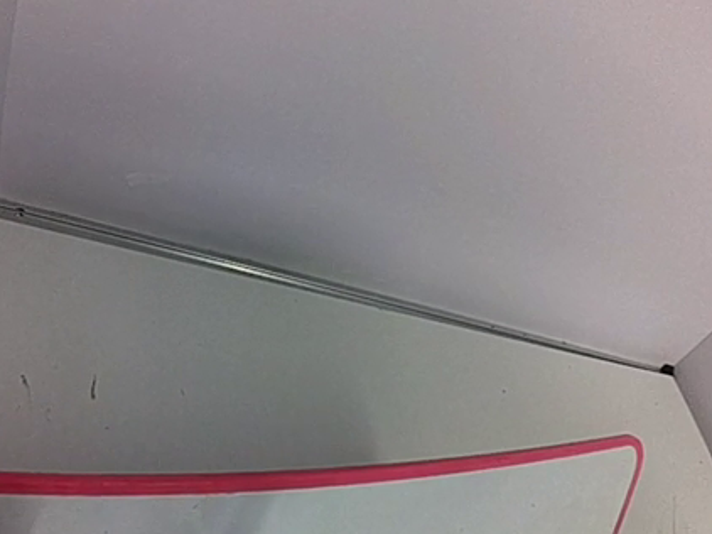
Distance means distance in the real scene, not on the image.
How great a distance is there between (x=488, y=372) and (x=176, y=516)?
1.967ft

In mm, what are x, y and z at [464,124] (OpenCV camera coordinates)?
(117, -154, 602)

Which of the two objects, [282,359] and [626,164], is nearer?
[282,359]

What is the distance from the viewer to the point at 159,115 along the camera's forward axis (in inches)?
21.66

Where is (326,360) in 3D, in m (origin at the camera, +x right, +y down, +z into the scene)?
(-0.032, 0.101, 0.616)

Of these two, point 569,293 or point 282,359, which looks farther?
point 569,293

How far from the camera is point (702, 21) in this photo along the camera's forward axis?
0.531 metres

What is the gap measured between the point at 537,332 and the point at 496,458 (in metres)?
0.649

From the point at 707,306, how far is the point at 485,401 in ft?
1.691

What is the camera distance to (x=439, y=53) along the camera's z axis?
54.5 centimetres

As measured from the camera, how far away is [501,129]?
2.006 feet

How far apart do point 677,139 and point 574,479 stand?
0.540m

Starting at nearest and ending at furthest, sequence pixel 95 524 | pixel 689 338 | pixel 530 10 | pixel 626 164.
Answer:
pixel 95 524 → pixel 530 10 → pixel 626 164 → pixel 689 338

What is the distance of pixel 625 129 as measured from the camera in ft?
2.049

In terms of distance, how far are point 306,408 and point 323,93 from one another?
1.031 feet

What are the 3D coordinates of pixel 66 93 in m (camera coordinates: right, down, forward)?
(-0.291, -0.179, 0.516)

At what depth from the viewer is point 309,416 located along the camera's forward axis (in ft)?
1.803

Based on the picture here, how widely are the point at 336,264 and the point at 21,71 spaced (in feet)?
1.415

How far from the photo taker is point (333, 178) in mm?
629

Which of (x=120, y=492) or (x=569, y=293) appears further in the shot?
(x=569, y=293)

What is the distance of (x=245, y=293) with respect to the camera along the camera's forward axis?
634 millimetres

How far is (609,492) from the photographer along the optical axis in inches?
11.78

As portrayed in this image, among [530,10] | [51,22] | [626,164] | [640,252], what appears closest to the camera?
[51,22]
